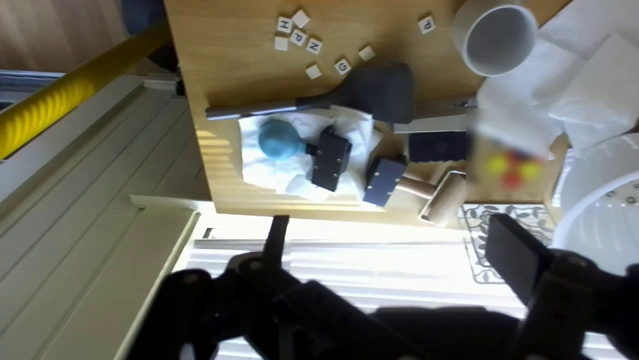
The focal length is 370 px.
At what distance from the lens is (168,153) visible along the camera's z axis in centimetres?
102.8

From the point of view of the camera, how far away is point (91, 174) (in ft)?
3.115

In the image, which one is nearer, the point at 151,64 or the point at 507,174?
the point at 507,174

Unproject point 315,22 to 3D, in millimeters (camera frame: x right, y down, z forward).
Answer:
(-9, -232, 530)

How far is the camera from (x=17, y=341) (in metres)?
0.588

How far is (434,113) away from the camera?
564 mm

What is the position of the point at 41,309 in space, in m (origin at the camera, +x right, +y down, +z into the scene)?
(-0.488, 0.221, 0.638)

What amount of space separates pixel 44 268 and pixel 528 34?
2.976 feet

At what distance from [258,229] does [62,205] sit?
475 millimetres

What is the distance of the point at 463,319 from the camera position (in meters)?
0.093

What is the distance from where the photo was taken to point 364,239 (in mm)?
793

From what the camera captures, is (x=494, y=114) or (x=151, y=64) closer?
(x=494, y=114)

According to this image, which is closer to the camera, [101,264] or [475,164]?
[475,164]

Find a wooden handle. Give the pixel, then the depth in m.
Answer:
(417, 187), 0.662 m

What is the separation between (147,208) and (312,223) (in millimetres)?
392

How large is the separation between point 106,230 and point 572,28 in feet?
3.015

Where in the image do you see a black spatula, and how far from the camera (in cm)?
[382,94], 54.4 cm

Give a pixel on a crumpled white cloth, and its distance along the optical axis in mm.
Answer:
[259,168], 666 mm

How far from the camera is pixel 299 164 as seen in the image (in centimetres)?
63.3

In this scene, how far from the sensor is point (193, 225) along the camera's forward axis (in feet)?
2.676
